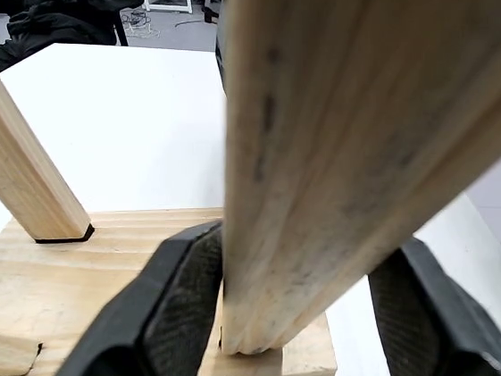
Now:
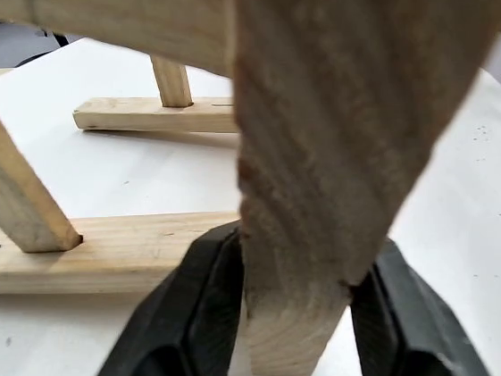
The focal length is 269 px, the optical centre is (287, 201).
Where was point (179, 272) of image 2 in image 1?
on the gripper
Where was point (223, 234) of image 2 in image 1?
on the gripper
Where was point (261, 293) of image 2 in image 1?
on the gripper
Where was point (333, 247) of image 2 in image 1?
moved
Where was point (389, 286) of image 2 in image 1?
on the gripper
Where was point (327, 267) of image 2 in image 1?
moved
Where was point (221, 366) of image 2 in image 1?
on the gripper
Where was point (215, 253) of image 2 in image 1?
on the gripper
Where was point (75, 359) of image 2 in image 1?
out of view
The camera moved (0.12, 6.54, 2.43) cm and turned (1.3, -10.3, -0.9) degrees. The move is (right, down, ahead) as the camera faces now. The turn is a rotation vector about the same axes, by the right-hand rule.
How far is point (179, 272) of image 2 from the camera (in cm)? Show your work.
Match in image 1: it moves with the camera, so can't triangulate
Depth ≈ 6.5 cm
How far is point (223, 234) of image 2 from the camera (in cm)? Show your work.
Match in image 1: it moves with the camera, so can't triangulate
Depth ≈ 7.8 cm
